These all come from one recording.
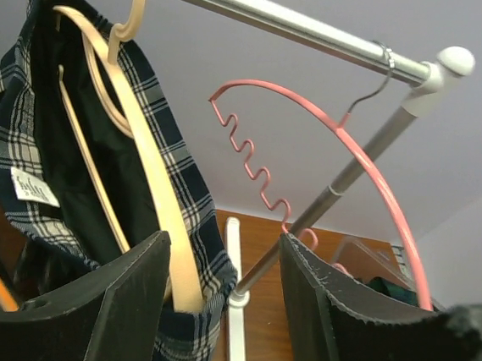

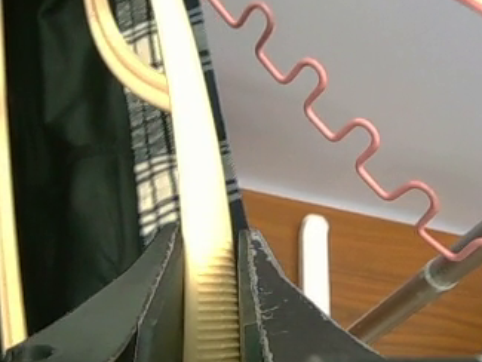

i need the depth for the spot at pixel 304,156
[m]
0.718 m
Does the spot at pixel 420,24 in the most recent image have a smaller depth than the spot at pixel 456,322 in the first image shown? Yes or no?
no
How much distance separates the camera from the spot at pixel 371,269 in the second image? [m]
0.740 m
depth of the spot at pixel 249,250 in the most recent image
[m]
0.122 m
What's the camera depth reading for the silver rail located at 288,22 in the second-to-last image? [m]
0.232 m
